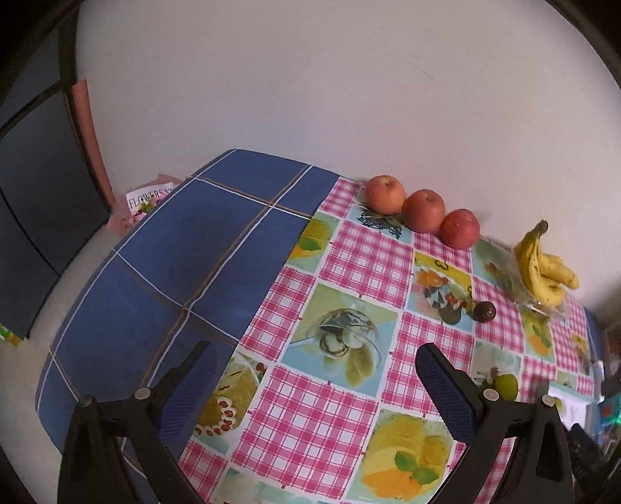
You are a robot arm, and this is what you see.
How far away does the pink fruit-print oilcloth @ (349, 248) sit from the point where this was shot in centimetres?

about 33.8 cm

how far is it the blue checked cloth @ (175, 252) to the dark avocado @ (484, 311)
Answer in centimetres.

about 45.2 cm

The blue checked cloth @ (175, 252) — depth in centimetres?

about 30.7 cm

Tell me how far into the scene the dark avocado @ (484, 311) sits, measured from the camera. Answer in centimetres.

about 26.8 cm

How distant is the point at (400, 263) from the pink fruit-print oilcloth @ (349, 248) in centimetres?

about 7.9 cm

